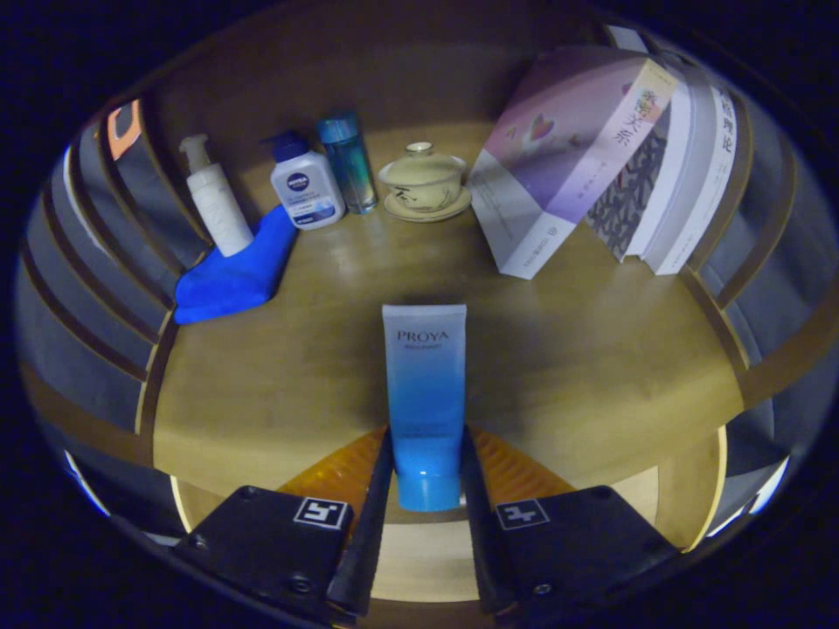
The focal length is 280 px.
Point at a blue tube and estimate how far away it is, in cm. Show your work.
Location: (425, 397)
Edges: (389, 407), (464, 407)
Apparent span = 464 - 389 = 75 px
Real span ≈ 3.4 cm
Depth = focal length · real span / apparent span = 280 · 3.4 / 75 = 12.7 cm
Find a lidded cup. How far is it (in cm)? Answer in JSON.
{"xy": [424, 181], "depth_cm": 21.6}
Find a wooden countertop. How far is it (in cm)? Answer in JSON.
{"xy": [610, 367], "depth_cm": 15.4}
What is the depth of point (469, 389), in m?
0.160
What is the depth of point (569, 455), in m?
0.126
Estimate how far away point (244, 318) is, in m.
0.214
